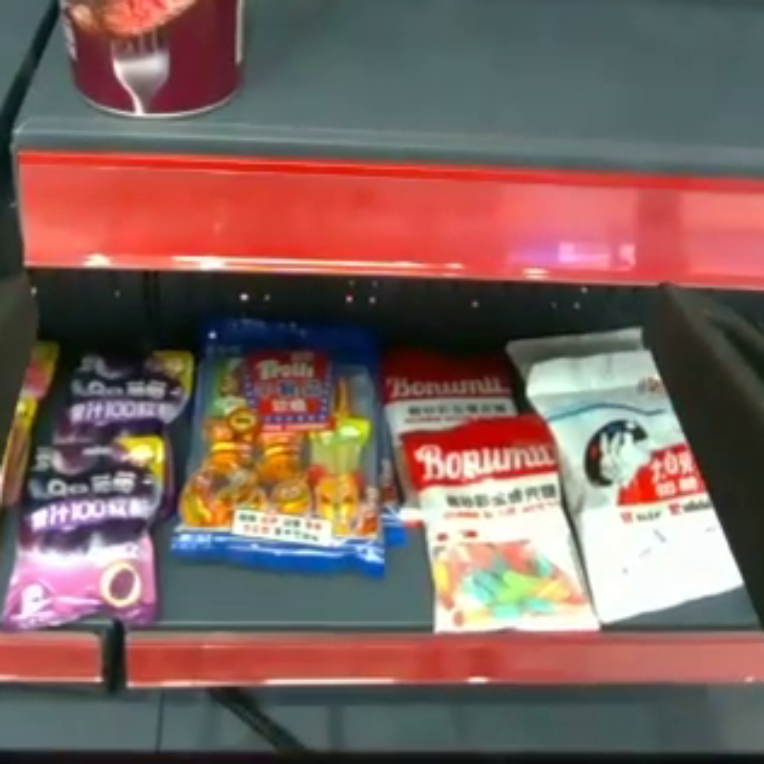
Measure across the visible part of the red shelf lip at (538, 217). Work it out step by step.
True size: about 3.8 cm
Endpoints: (537, 279), (540, 171)
Size in the image = sqrt((540 - 537)^2 + (279 - 171)^2) = 108 px
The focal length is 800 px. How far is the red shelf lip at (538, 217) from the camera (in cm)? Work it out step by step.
Distance = focal length * true size / size in the image = 800 * 3.8 / 108 = 28.1 cm
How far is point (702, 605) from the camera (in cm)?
59.9
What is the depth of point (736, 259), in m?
0.287
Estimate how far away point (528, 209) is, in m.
0.277
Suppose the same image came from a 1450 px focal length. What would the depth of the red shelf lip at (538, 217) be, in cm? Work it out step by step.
Distance = focal length * true size / size in the image = 1450 * 3.8 / 108 = 51.0 cm
